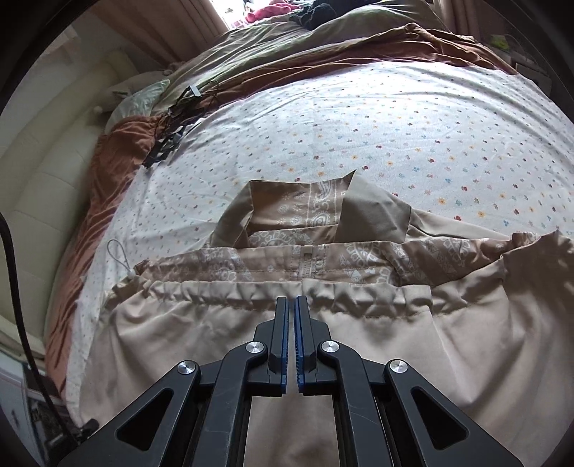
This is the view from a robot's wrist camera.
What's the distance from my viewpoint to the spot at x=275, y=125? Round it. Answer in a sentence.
The spot at x=275, y=125 appears at a camera distance of 14 inches.
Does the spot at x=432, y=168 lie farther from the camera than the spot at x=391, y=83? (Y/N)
N.
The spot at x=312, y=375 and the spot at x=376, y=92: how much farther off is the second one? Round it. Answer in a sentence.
The front-to-back separation from the spot at x=312, y=375 back to the spot at x=376, y=92 is 10 inches.
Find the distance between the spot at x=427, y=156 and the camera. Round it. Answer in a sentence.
Measured from the camera, the spot at x=427, y=156 is 8 inches away.
